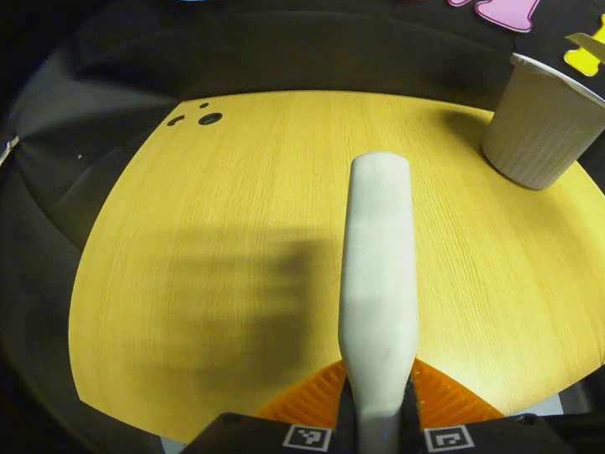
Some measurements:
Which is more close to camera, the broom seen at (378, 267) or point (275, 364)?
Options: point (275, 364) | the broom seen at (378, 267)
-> the broom seen at (378, 267)
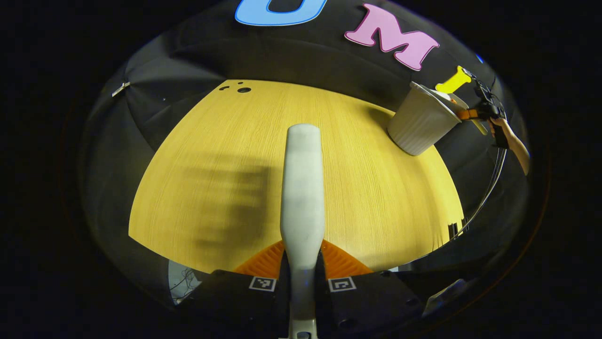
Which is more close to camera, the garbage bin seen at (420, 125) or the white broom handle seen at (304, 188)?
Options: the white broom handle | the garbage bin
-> the white broom handle
